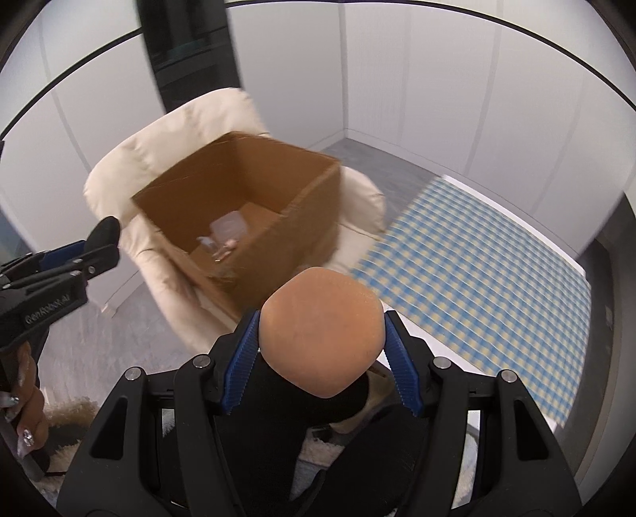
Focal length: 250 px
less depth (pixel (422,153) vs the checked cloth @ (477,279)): the checked cloth @ (477,279)
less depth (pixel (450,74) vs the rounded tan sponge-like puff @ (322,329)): the rounded tan sponge-like puff @ (322,329)
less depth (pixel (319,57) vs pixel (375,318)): pixel (375,318)
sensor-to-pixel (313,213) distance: 36.4 cm
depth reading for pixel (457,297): 39.7 cm
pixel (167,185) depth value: 41.3 cm
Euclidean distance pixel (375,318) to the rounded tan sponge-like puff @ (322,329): 2.5 cm
